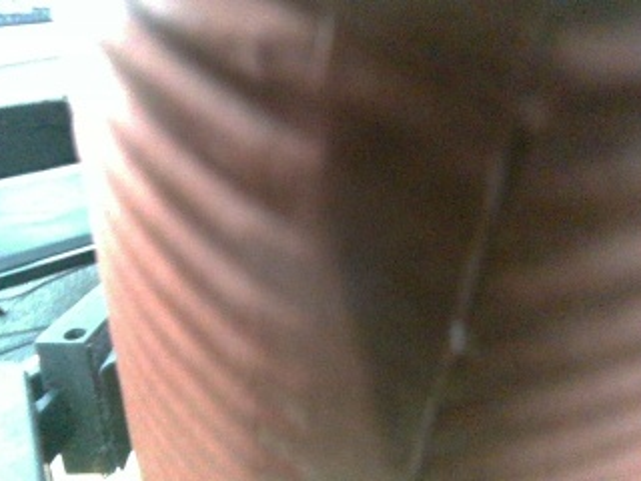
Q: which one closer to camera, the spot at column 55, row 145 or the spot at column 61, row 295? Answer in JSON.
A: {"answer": "spot at column 55, row 145"}
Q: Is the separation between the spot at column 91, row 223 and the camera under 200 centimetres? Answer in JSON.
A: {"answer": true}
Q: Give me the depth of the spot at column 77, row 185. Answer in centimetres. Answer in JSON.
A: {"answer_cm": 116.5}
